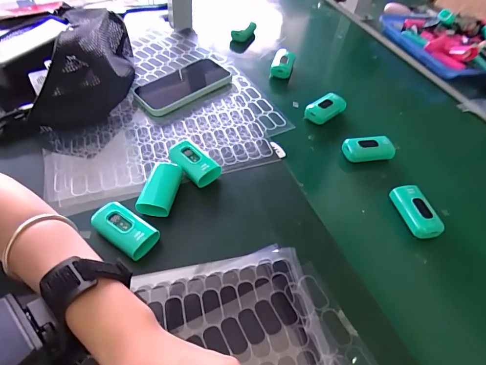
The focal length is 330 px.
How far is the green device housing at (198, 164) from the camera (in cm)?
40.5
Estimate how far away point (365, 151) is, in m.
0.452
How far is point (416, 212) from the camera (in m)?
0.383
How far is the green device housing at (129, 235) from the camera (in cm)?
33.8
